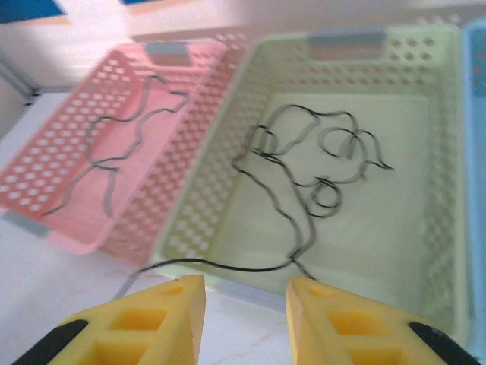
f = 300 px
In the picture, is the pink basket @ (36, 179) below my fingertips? No.
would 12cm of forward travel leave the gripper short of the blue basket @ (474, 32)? Yes.
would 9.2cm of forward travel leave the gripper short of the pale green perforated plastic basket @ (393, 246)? Yes.
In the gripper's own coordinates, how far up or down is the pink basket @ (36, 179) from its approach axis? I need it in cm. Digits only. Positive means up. -9.9
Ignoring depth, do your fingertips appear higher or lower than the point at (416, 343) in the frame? Higher.
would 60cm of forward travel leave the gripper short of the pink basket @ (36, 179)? No.
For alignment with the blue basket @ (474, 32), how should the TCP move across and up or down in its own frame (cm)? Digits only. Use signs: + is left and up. [-20.7, 7.3]
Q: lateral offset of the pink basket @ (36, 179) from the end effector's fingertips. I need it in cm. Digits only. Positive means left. 27.5
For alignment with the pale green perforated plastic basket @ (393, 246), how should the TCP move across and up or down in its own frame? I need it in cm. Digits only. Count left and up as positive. [-13.2, -9.6]
